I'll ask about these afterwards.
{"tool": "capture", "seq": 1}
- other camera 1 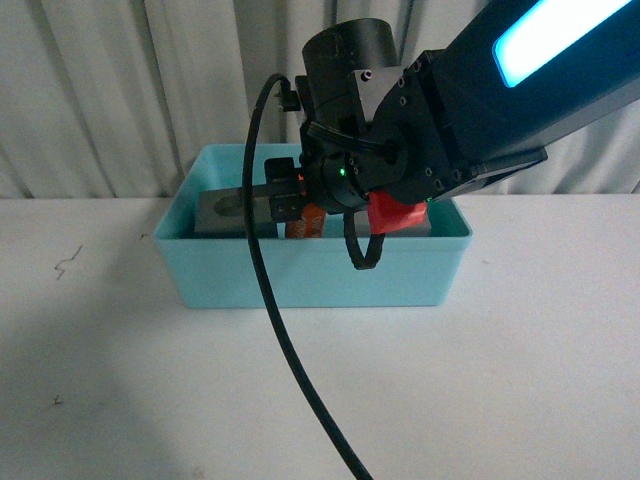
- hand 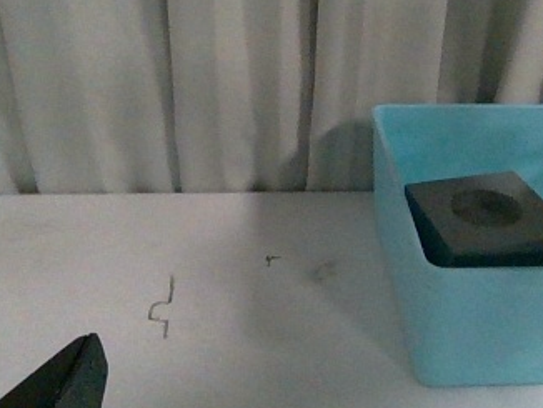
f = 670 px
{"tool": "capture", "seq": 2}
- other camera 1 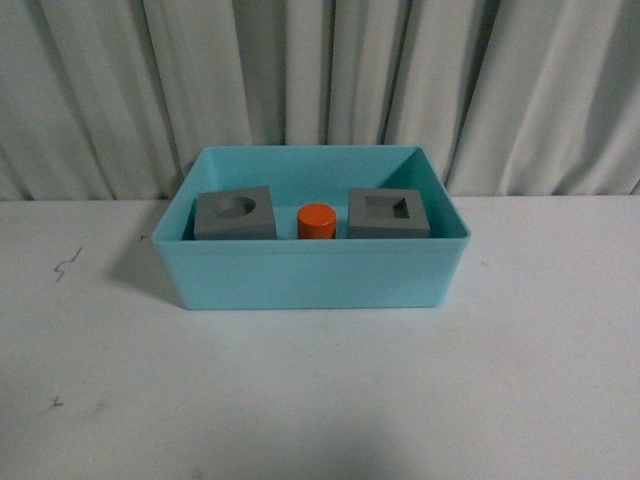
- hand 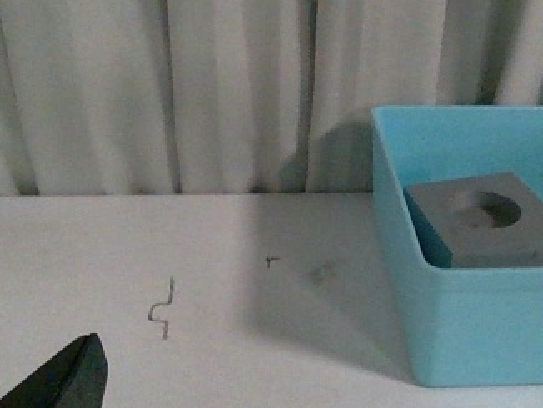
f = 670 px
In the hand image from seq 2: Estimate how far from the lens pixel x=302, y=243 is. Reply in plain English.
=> The depth is 57.0 centimetres.
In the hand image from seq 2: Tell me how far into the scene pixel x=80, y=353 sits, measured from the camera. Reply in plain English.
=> Approximately 9.3 centimetres.
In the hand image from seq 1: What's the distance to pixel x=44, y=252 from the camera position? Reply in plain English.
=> I'd say 56.2 centimetres.
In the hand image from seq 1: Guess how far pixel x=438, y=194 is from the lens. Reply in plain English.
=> It's 47.5 centimetres away.
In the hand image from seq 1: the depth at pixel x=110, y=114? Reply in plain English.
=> It's roughly 58.7 centimetres from the lens.
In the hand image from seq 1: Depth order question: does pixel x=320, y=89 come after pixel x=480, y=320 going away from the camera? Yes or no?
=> Yes.
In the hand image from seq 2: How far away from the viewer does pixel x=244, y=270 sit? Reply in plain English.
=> 53.9 centimetres, roughly.
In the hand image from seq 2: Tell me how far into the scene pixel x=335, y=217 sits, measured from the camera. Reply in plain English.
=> Pixel x=335, y=217 sits about 60.6 centimetres away.
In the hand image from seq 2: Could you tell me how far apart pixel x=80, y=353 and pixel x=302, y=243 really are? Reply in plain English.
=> That's roughly 48.0 centimetres.
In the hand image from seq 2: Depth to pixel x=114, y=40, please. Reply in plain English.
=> It's about 54.8 centimetres away.
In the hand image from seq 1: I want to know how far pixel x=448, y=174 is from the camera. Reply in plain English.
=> Its depth is about 59.6 centimetres.
